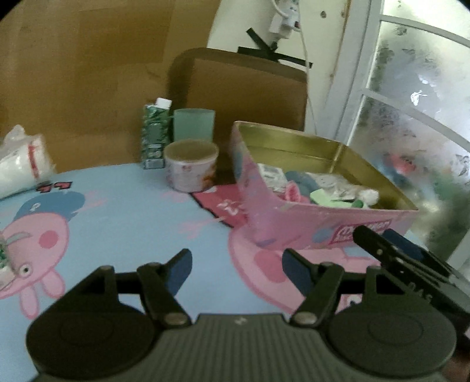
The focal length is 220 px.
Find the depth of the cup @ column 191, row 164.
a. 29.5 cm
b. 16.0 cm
a. 29.5 cm
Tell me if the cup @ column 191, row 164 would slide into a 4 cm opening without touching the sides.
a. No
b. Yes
a. No
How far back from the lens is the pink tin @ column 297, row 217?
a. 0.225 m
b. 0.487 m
a. 0.225 m
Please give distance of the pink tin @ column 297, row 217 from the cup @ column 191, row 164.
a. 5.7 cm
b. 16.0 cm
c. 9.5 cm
b. 16.0 cm
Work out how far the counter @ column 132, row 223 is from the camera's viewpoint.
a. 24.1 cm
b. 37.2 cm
a. 24.1 cm
